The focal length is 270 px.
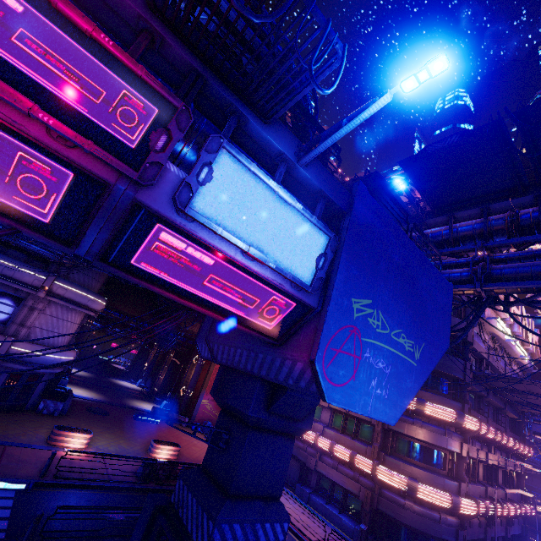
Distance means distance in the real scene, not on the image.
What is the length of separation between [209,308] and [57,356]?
2026cm

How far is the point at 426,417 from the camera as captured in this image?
18422 mm

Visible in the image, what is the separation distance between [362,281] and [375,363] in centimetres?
236

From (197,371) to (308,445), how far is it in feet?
54.3

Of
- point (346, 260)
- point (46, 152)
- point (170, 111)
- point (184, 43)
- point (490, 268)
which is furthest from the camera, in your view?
point (490, 268)

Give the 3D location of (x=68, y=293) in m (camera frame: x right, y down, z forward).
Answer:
(-14.78, 1.70, 19.75)

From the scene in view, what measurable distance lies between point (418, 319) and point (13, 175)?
11007 mm

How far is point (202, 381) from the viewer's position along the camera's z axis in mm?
32844

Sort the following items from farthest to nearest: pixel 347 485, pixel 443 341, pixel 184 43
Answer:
pixel 347 485, pixel 443 341, pixel 184 43

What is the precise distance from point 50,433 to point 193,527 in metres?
14.6

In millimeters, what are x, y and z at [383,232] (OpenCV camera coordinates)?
(3608, -1203, 8648)

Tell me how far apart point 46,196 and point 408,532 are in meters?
24.3

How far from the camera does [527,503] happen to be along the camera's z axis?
24719mm

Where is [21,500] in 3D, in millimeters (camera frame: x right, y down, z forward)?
(-10418, 9640, 11320)

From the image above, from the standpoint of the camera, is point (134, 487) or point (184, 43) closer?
point (184, 43)

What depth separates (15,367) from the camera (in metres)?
17.8

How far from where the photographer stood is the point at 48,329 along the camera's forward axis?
1966cm

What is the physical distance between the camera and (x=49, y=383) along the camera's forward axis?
82.7ft

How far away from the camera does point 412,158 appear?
43.0ft

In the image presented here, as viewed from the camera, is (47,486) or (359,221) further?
(47,486)

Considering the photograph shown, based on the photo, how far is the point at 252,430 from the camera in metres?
8.59

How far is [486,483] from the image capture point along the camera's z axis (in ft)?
69.6

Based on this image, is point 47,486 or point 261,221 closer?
point 261,221
